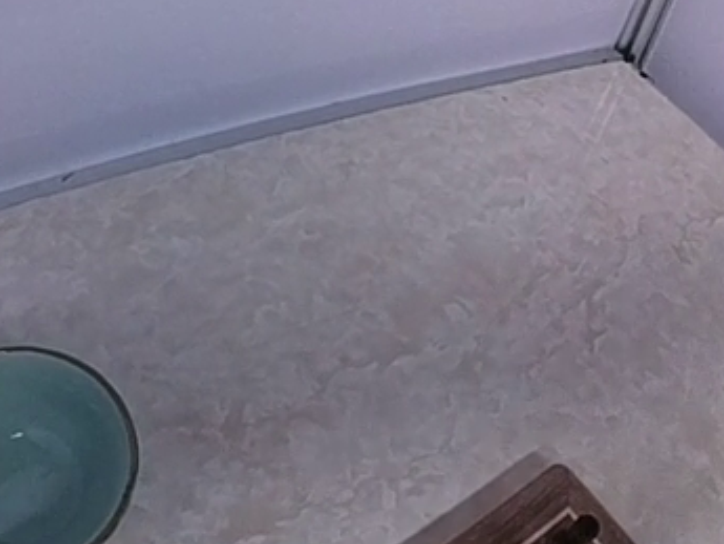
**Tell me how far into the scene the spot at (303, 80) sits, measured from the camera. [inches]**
23.9 inches or so.

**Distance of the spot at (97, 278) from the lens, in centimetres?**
Approximately 45.2 centimetres.

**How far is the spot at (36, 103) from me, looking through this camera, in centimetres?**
Somewhere near 47.8 centimetres.

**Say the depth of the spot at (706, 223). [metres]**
Roughly 0.603 metres from the viewpoint.

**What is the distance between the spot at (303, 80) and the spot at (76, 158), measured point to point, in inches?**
Close to 7.8 inches.

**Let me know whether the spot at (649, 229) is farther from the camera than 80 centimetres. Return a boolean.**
False

